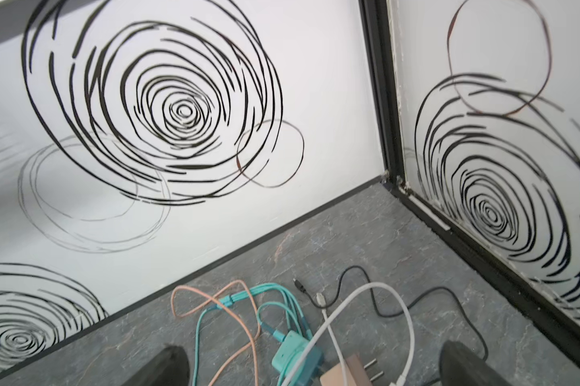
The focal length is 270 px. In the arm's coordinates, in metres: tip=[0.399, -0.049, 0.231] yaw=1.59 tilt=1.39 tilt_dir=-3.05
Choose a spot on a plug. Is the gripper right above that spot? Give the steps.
Plug: at (293, 343)
Going straight down, the gripper lands: below the picture
Offset right in the picture ~ -0.090 m
Offset up in the picture ~ 0.108 m
Picture right, in the arm's axes = (cos(yaw), sin(yaw)) = (cos(1.59), sin(1.59)) = (-0.019, 1.000)
Picture up, in the arm's axes = (-sin(yaw), cos(yaw)) = (-1.000, -0.019)
Move = offset right * picture right + offset up * picture up = -0.090 * (-0.019, 1.000) + 0.108 * (-1.000, -0.019) = (-0.106, -0.092) m
Goal = tip + move = (0.399, -0.049) + (-0.106, -0.092) = (0.293, -0.141) m
Length of the move = sqrt((-0.106)**2 + (-0.092)**2) = 0.140 m
Lined up (within 0.02 m)? 0.140 >= 0.02, so no
